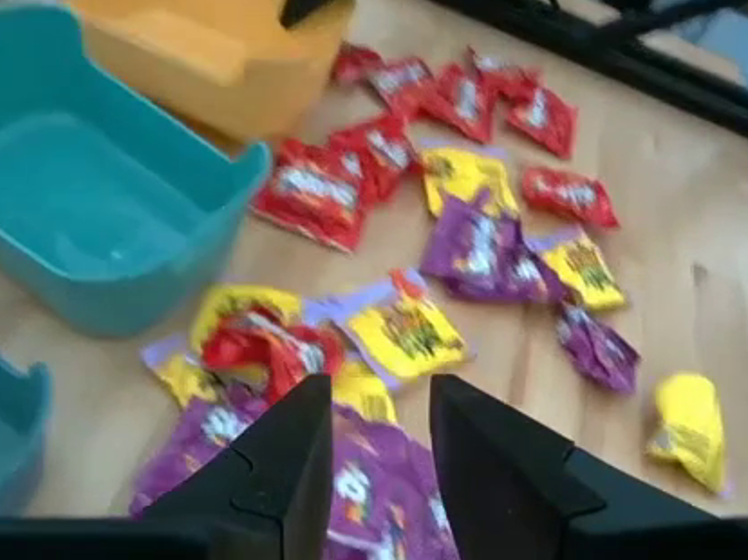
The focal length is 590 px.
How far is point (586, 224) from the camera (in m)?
0.494
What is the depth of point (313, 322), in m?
0.356
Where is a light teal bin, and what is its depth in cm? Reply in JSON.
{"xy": [87, 190], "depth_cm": 38.3}
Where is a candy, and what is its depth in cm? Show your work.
Pixel: (602, 353)
Edge pixels: (557, 324), (635, 378)
Size in pixels = √((635 − 557)² + (378 − 324)²) = 95 px
Physical size ≈ 6.1 cm
Depth = focal length × physical size ÷ size in pixels = 590 × 6.1 ÷ 95 = 37.9 cm
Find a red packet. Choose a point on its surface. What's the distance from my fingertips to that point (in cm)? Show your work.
Where the fingertips would meet: at (390, 404), depth ≈ 11.0 cm
Red packet: at (566, 194), depth ≈ 48.9 cm
Ahead = object depth − fingertip depth = 48.9 − 11.0 = 37.9 cm
Right of the fingertips ≈ 18.3 cm
Down from the fingertips ≈ -11.0 cm
Straight-line distance = √(ahead² + right² + down²) = √(37.9² + 18.3² + (-11.0)²) = 43.5 cm
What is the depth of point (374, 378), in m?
0.346
